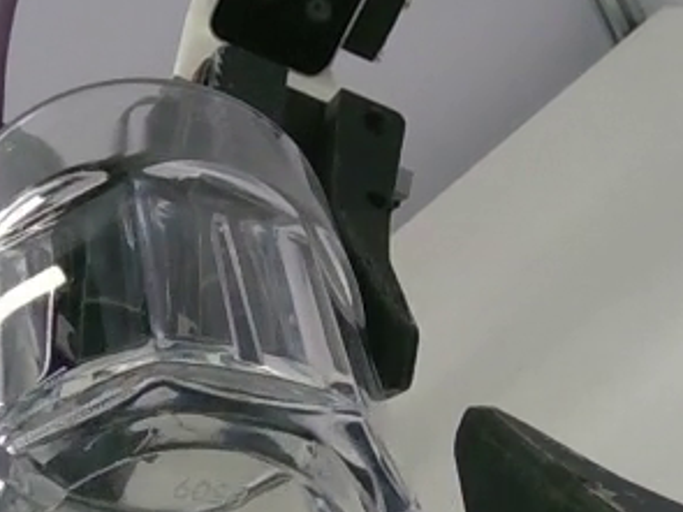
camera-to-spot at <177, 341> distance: 110 millimetres
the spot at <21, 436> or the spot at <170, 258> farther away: The spot at <170, 258>
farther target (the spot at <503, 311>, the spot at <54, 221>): The spot at <503, 311>
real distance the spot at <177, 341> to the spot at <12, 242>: 36 millimetres
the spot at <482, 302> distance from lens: 739 millimetres
